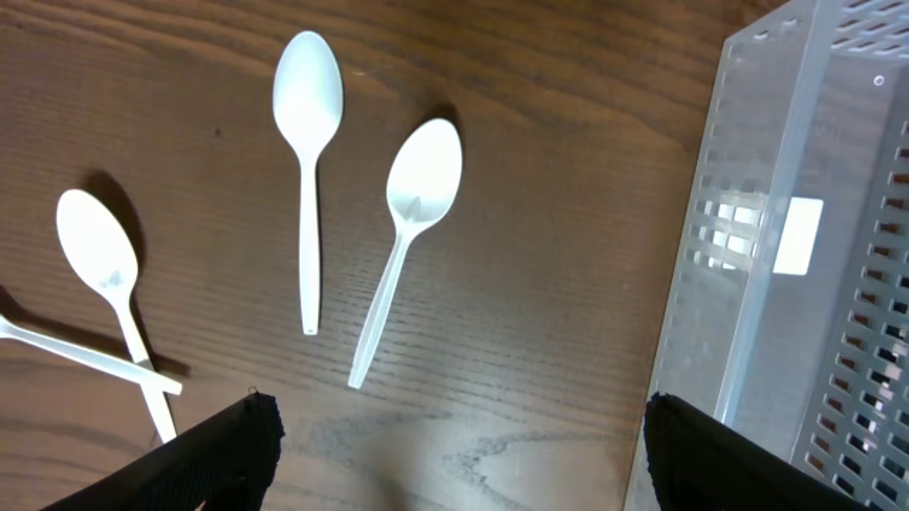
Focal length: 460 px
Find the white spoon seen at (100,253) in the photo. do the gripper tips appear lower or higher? lower
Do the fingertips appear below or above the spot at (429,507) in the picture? above
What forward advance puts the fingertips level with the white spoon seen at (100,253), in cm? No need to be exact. 16 cm
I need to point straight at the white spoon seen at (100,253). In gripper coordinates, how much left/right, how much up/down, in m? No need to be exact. 0.20 m left, 0.04 m down
